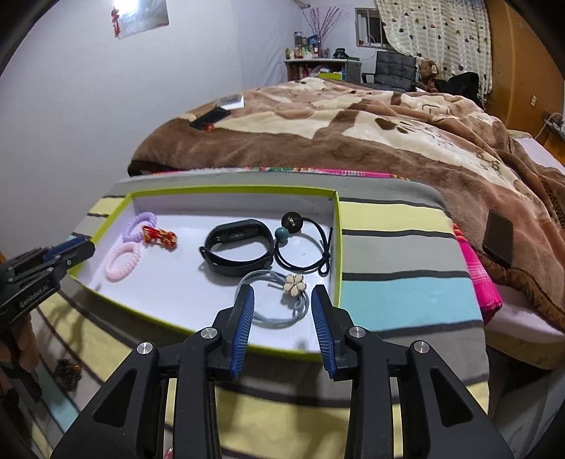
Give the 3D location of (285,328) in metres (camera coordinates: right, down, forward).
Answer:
(0.003, 0.066, 0.149)

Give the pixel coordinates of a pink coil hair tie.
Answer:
(123, 262)

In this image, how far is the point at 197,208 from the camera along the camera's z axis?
0.25 metres

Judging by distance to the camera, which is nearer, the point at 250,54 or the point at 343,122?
the point at 343,122

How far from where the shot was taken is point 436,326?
12.7 cm

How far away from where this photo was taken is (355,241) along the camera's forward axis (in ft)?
0.66

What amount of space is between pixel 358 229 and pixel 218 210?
0.16 meters

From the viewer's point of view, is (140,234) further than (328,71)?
No

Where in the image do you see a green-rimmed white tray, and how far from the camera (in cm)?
(337, 247), 16.4 cm

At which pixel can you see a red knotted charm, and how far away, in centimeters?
(160, 237), 21.6 centimeters

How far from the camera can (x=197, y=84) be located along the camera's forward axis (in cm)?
128.7

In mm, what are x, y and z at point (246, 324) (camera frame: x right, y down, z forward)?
(-16, 41, 96)

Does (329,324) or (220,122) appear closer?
(329,324)

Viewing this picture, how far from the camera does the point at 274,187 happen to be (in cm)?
21.7

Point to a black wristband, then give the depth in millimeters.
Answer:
(237, 246), 206 millimeters

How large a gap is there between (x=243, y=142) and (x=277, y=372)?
541mm

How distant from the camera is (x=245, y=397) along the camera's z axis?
0.11 m

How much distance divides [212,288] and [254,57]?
7.362 ft

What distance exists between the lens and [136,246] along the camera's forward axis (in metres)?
0.21

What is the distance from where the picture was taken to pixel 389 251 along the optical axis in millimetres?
186

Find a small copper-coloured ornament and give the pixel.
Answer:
(67, 374)

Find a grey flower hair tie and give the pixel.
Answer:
(293,287)

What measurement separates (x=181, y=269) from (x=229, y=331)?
0.446 ft
